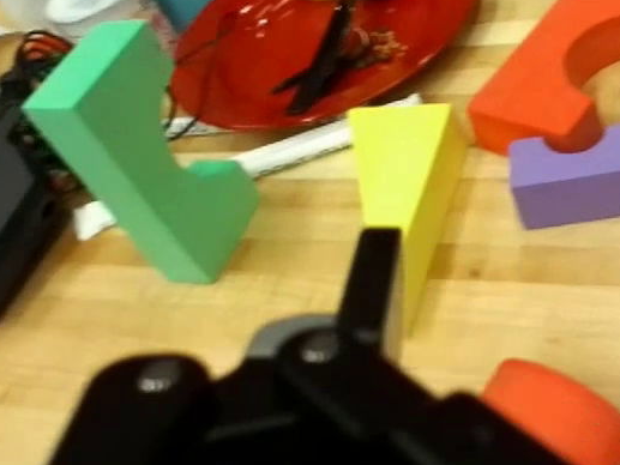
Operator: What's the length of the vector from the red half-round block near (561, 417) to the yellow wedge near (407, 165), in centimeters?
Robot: approximately 19.6 cm
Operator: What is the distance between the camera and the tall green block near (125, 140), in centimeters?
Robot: approximately 51.0 cm
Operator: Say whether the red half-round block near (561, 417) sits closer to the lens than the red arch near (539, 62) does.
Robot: yes
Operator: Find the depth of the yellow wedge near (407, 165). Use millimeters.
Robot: approximately 523 mm
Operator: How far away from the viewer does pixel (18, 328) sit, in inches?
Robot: approximately 25.3 in
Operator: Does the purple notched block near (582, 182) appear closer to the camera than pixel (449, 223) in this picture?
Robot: yes
